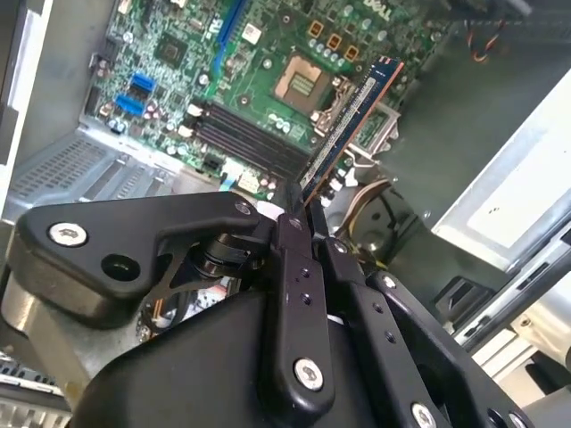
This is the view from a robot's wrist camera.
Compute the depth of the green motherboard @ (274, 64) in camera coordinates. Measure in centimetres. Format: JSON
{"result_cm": 30.7}

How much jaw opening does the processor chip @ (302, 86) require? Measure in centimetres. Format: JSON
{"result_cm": 4.2}

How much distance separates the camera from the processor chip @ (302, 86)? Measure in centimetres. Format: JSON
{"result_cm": 31.7}

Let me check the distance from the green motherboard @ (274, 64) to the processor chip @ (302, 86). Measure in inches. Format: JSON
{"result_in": 1.2}

